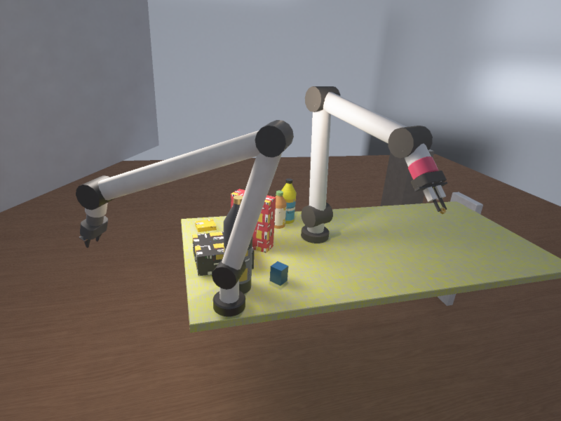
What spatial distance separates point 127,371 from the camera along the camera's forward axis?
6.393 ft

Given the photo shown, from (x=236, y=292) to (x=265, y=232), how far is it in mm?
347

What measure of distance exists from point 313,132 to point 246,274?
585 mm

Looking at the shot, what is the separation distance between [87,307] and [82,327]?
189 mm

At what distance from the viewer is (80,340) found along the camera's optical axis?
212.7 centimetres

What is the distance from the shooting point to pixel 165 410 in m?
1.754

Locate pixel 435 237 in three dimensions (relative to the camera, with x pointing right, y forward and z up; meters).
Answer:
(0.671, 1.584, -0.117)

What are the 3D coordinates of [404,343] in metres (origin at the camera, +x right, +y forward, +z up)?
(0.770, 2.257, -0.822)

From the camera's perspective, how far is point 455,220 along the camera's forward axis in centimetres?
176.2

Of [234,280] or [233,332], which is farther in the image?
[233,332]

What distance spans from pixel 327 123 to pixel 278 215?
1.448 feet

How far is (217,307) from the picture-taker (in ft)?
3.407

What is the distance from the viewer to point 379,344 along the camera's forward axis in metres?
2.234

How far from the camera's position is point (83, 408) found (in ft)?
5.707

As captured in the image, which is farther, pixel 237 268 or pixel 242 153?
pixel 237 268

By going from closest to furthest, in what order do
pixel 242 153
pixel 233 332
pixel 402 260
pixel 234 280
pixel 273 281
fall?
pixel 242 153 < pixel 234 280 < pixel 273 281 < pixel 402 260 < pixel 233 332

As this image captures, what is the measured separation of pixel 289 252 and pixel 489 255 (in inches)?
31.62

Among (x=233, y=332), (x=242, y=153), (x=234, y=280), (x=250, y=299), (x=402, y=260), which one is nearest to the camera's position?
(x=242, y=153)

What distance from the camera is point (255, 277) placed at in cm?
123.1

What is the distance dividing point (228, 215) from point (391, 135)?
21.23 inches

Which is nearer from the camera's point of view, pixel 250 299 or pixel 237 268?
pixel 237 268

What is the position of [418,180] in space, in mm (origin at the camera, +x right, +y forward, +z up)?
(392, 1031, 84)

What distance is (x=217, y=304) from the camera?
40.90 inches
